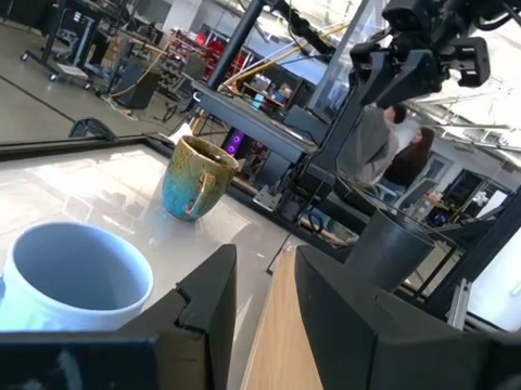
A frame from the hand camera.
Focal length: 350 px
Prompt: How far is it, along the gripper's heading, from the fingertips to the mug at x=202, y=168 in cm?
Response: 32.8cm.

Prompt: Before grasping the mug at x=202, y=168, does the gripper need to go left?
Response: Yes.

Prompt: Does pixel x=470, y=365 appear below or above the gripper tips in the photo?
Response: Below.

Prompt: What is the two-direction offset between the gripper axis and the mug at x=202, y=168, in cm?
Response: Left 5.2cm; down 5.9cm.

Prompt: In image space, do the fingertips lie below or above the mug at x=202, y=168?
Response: Below.

